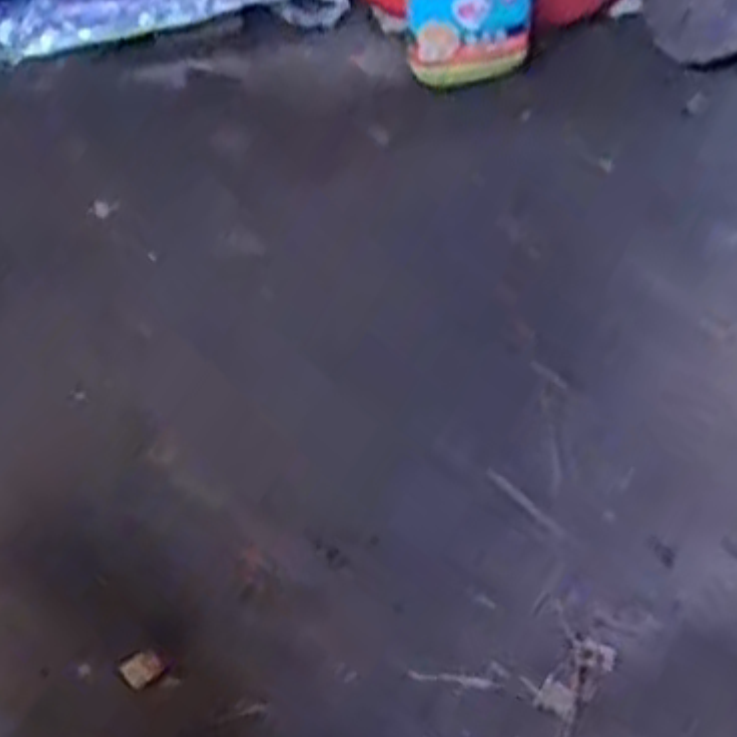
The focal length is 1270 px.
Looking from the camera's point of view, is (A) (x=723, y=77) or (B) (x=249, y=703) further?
(A) (x=723, y=77)

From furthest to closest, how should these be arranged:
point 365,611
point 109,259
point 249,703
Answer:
point 109,259
point 365,611
point 249,703

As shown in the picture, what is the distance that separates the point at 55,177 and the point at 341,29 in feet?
1.526

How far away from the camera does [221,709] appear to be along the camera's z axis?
99.9 centimetres

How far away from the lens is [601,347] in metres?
1.224

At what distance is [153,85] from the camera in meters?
1.568

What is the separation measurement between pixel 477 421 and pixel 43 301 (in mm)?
511

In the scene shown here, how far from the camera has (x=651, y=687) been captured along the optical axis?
99.2 cm

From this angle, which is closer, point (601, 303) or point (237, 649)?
point (237, 649)

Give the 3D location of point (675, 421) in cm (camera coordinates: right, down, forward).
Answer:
(29.3, 5.1, 121.7)

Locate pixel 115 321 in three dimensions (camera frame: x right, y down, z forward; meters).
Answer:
(-0.280, -0.052, 1.414)

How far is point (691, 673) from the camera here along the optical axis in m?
0.999

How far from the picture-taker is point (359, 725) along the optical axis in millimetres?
977

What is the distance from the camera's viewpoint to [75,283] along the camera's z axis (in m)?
1.429

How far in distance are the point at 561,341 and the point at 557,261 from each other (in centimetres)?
9.7

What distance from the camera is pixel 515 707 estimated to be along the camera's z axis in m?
0.978

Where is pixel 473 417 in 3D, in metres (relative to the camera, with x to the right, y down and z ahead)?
(0.108, 0.051, 1.311)

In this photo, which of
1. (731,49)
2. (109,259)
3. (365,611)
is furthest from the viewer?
(731,49)

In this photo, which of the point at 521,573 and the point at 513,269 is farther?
the point at 513,269

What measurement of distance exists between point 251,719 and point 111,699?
120 millimetres

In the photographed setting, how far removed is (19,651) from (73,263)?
52.9cm

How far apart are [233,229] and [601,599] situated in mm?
612

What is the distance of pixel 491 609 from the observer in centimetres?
108.6
